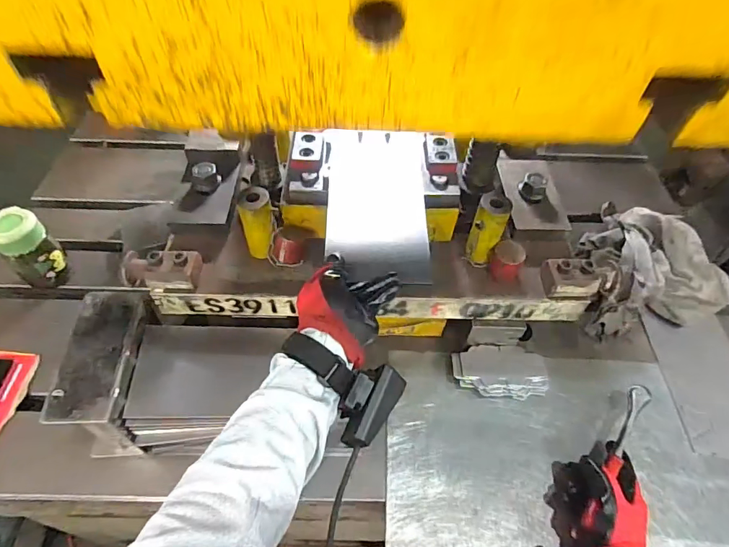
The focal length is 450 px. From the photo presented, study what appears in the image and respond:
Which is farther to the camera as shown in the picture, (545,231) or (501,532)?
(545,231)

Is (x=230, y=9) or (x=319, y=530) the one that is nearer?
(x=230, y=9)

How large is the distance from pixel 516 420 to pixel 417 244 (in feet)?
0.956

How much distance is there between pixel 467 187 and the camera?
64.6 centimetres

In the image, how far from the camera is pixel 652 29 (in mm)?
193

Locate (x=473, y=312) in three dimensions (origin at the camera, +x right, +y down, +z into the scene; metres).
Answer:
(0.147, 0.052, 0.600)

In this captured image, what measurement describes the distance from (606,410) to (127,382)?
0.631m

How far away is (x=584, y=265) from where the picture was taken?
566 mm

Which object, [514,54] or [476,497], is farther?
[476,497]

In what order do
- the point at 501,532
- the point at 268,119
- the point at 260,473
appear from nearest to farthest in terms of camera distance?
the point at 268,119, the point at 260,473, the point at 501,532

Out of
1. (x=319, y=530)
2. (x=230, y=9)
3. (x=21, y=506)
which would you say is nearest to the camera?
(x=230, y=9)

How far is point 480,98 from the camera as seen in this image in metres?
0.220

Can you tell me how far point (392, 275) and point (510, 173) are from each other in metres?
0.336

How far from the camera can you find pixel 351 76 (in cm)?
21.1

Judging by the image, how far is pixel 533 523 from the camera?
1.796 ft

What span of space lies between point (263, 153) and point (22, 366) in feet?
1.501

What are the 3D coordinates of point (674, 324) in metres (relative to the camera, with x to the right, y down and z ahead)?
(0.500, 0.082, 0.721)

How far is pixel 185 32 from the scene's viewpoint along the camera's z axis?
19.5 cm

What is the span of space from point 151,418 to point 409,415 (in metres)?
0.327

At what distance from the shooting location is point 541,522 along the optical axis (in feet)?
1.804

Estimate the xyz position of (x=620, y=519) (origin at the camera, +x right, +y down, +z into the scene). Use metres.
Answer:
(0.273, 0.263, 0.476)

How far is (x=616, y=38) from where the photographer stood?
0.644 ft

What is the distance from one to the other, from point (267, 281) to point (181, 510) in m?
0.353
